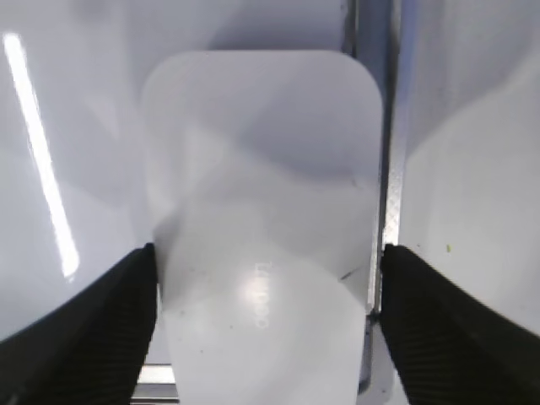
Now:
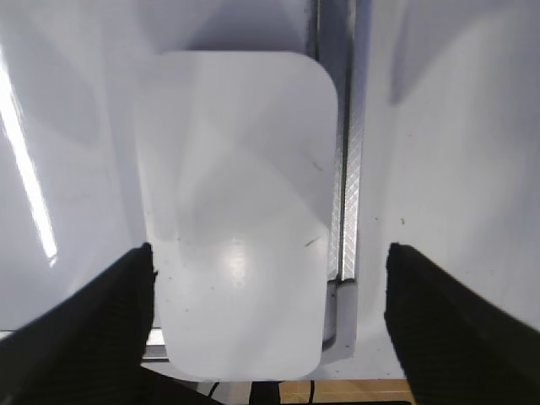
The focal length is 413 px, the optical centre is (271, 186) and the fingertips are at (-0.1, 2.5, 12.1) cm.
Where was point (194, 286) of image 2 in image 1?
[210, 323]
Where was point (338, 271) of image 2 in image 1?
[374, 305]
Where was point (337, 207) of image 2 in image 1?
[375, 232]
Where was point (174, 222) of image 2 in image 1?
[186, 246]
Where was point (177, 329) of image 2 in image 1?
[190, 372]
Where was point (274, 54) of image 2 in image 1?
[306, 56]
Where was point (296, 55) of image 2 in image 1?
[331, 56]
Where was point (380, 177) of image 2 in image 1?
[424, 198]
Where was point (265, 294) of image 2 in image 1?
[292, 333]
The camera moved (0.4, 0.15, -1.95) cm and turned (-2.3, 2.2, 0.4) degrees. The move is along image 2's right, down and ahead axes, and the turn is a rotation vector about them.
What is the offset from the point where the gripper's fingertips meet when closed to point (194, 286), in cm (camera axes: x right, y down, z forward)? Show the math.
In image 1: (210, 323)
Lens distortion: small
Corrected for the turn = (210, 323) rotated by (2.3, -2.2, -0.4) degrees = (195, 306)
Parallax in y = 306 − 286 = 20 px
Pixels from centre = 306 − 186 = 120 px
Depth = (focal length × move down − pixels from centre × move ahead) ÷ parallax = (413 × 0.15 − 120 × (-1.95)) ÷ 20 = (61.95 − (-234)) ÷ 20 = 295.95 ÷ 20 = 14.8 cm
Right of the camera = (x − centre x) × depth ÷ focal length = (194 − 271) × 14.8 ÷ 413 = -2.8 cm
Down from the camera = (y − centre y) × depth ÷ focal length = (286 − 186) × 14.8 ÷ 413 = 3.6 cm
From the fingertips = (right, down, depth) − fingertips = (-2.8, 3.6, 14.8) − (-0.1, 2.5, 12.1) = (-2.7, 1.1, 2.7) cm
Would the fingertips close on that exact spot? no
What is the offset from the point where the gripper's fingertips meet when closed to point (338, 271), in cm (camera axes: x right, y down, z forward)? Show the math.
In image 1: (374, 305)
Lens distortion: small
Corrected for the turn = (374, 305) rotated by (2.3, -2.2, -0.4) degrees = (357, 286)
Parallax in x = 357 − 338 = 19 px
Pixels from centre = 357 − 271 = 86 px
Depth = (focal length × move right − pixels from centre × move ahead) ÷ parallax = (413 × 0.4 − 86 × (-1.95)) ÷ 19 = (165.2 − (-167.7)) ÷ 19 = 332.9 ÷ 19 = 17.5 cm
Right of the camera = (x − centre x) × depth ÷ focal length = (338 − 271) × 17.5 ÷ 413 = 2.8 cm
Down from the camera = (y − centre y) × depth ÷ focal length = (271 − 186) × 17.5 ÷ 413 = 3.6 cm
From the fingertips = (right, down, depth) − fingertips = (2.8, 3.6, 17.5) − (-0.1, 2.5, 12.1) = (2.9, 1.1, 5.4) cm
Would the fingertips close on that exact spot? no
